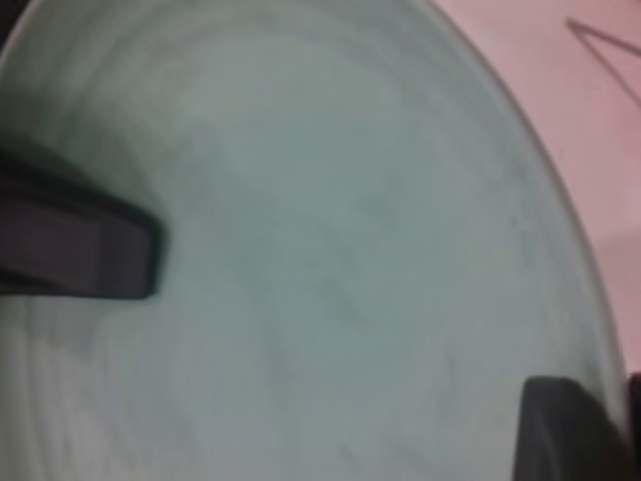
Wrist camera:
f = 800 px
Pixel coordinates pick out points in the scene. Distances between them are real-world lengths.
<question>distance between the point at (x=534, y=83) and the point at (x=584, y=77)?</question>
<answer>0.027 m</answer>
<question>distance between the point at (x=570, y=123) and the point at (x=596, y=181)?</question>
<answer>0.036 m</answer>
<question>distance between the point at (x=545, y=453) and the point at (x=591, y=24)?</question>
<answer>0.345 m</answer>
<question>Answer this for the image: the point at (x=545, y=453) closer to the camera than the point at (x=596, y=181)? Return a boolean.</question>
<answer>true</answer>
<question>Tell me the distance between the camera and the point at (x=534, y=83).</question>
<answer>0.419 m</answer>
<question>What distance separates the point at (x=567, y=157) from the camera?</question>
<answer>0.394 m</answer>
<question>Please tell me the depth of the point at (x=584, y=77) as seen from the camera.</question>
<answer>0.401 m</answer>
